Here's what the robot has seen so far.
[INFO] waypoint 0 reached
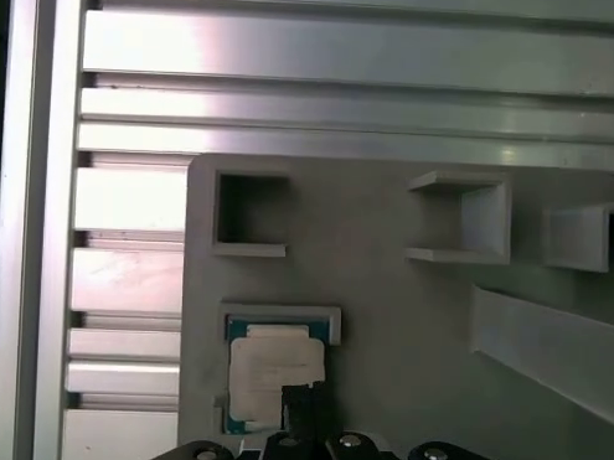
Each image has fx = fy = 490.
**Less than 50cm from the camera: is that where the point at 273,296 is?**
Yes.

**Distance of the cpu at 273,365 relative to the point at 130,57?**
16.5cm.

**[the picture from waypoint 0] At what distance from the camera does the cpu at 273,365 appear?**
22.4cm.

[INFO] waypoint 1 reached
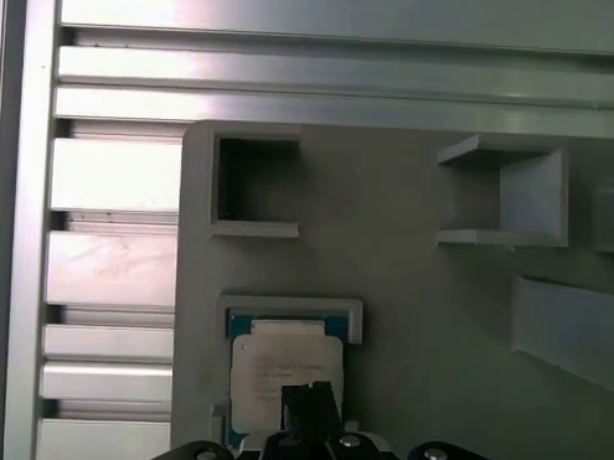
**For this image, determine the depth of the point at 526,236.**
17.4cm.

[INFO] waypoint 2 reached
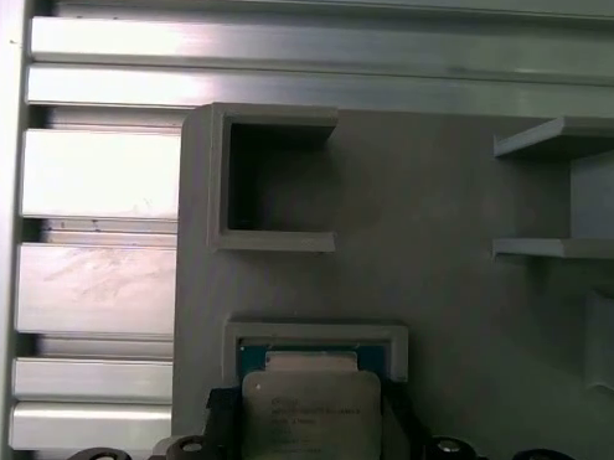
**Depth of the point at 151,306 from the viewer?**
16.9cm.

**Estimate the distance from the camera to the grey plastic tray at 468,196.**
17.2cm.

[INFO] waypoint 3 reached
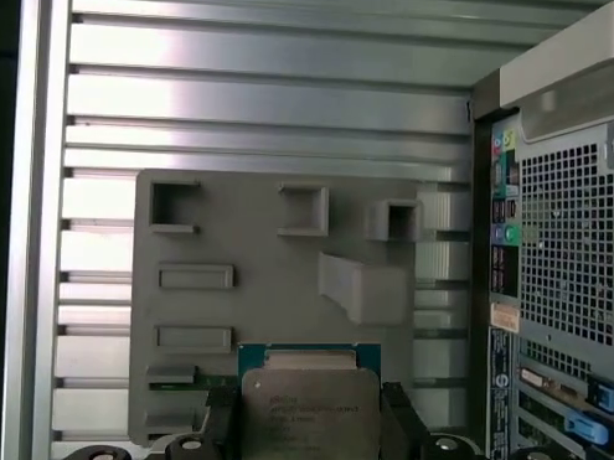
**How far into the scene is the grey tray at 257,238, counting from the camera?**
37.7cm.

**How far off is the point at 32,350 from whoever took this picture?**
36.2cm.

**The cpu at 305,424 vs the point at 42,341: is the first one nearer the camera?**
Yes.

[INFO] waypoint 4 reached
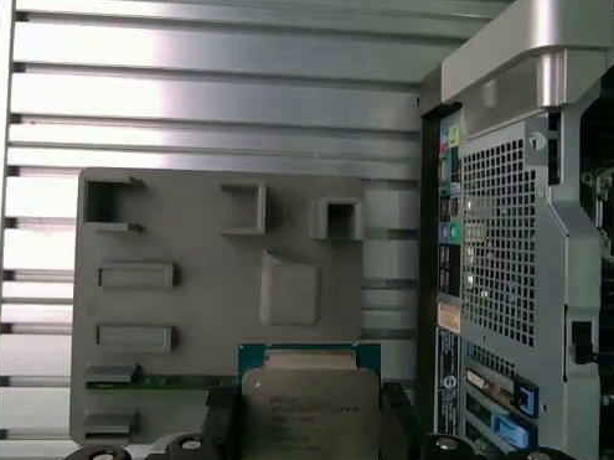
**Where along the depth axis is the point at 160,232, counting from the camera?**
36.8cm.

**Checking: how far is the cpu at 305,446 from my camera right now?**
15.1cm.

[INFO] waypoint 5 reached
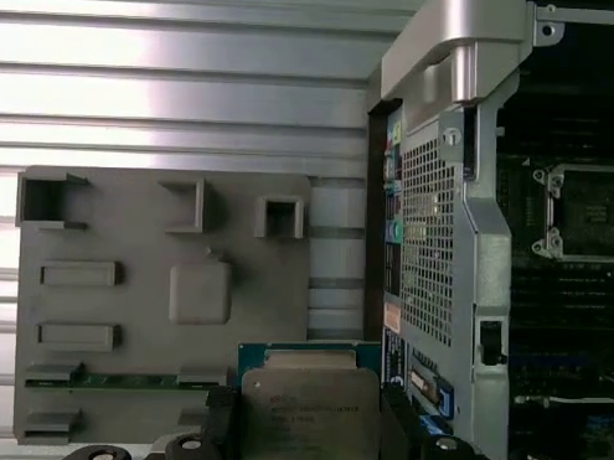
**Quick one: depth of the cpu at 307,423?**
15.2cm.

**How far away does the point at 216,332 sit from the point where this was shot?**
37.4cm.

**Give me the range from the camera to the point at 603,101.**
39.0cm.

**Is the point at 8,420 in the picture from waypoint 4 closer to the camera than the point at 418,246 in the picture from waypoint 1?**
No.

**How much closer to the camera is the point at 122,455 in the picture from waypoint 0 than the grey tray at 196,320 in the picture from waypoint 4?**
13.1cm.

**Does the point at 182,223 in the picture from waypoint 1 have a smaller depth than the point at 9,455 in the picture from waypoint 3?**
Yes.

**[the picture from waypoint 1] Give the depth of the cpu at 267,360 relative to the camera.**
18.9cm.

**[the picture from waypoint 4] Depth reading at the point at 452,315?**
35.7cm.

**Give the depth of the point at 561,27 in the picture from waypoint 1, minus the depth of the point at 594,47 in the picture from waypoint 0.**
-3.8cm.

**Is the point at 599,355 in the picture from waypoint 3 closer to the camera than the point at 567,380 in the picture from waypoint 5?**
Yes.

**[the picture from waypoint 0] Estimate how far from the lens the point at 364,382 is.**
24.3cm.

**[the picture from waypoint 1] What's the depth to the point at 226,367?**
20.2cm.

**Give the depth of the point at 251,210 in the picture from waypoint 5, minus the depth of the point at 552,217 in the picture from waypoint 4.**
13.3cm.

